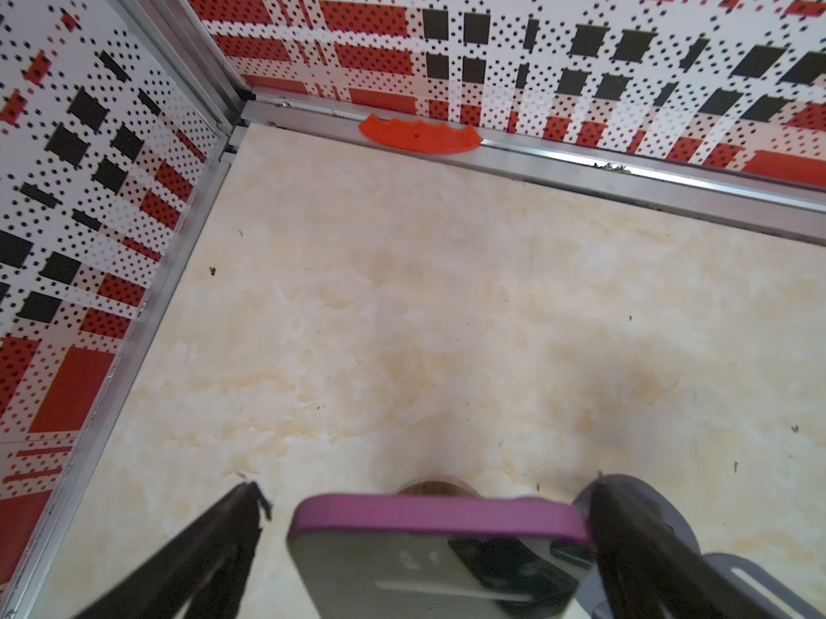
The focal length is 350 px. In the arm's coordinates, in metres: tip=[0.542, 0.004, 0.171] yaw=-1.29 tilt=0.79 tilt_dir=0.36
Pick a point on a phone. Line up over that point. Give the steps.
Phone: at (436, 517)
Spot straight below the gripper: (420, 507)
Offset right in the image ~ 0.005 m
Offset up in the image ~ 0.002 m
Image right, in the arm's axes = (cos(yaw), sin(yaw)) = (cos(-1.29), sin(-1.29)) = (0.277, -0.961)
Image up, in the arm's axes = (-sin(yaw), cos(yaw)) = (0.961, 0.277)
Move = offset right * image right + offset up * image up = 0.005 * (0.277, -0.961) + 0.002 * (0.961, 0.277) = (0.003, -0.004) m
Goal = tip + move = (0.542, 0.004) + (0.003, -0.004) = (0.545, 0.000) m
Length of the move = sqrt(0.003**2 + (-0.004)**2) = 0.005 m
Already lined up (within 0.02 m)? 0.005 < 0.02, so yes
